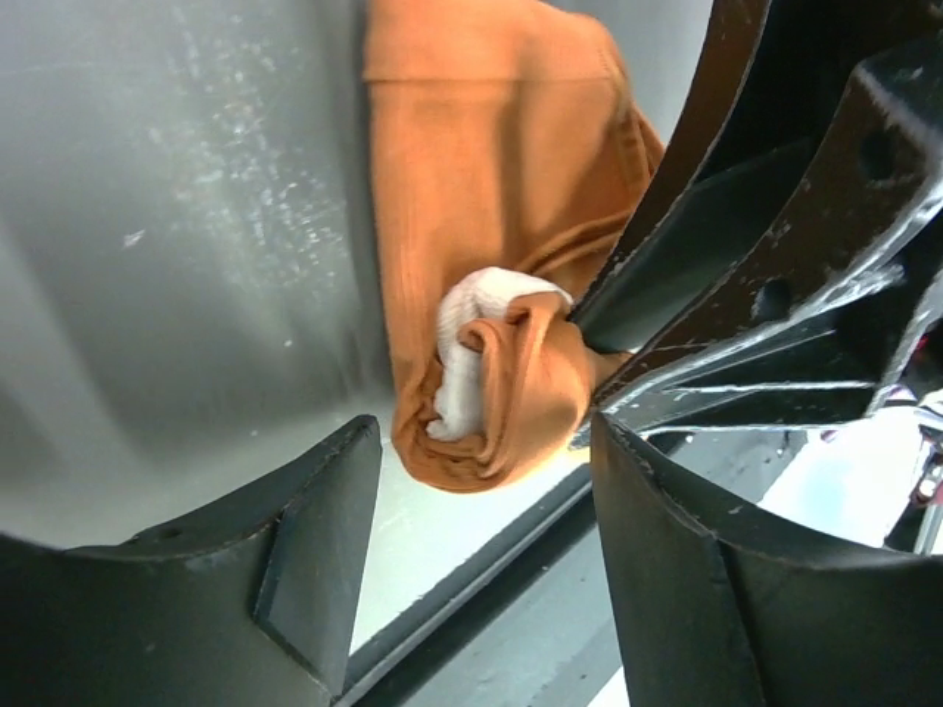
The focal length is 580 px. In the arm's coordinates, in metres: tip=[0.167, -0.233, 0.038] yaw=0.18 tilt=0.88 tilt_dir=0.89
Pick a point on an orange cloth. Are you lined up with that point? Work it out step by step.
Orange cloth: pixel (516, 150)
Where the gripper would land if lowered straight down: (482, 428)
Error right in the picture ≈ 0.026 m
Error up in the picture ≈ 0.068 m
Picture right, in the arm's axes = (cos(yaw), sin(yaw)) = (cos(0.18), sin(0.18)) = (0.984, 0.179)
Picture up, in the arm's axes = (-sin(yaw), cos(yaw)) = (-0.179, 0.984)
Move = error right × picture right + error up × picture up = 0.026 × (0.984, 0.179) + 0.068 × (-0.179, 0.984) = (0.013, 0.072) m
Goal = tip + move = (0.167, -0.233) + (0.013, 0.072) = (0.180, -0.161) m
Distance to move = √(0.013² + 0.072²) = 0.073 m
Lined up (within 0.02 m)? 0.073 ≥ 0.02, so no
